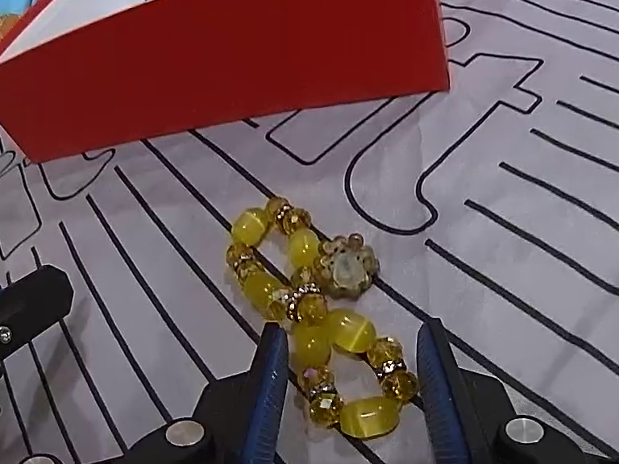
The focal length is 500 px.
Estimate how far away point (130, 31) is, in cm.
16.9
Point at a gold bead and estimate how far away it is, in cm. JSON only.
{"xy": [350, 329], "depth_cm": 13.2}
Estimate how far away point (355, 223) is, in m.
0.159
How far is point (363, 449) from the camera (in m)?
0.115
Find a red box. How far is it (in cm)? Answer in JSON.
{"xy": [309, 2], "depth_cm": 15.8}
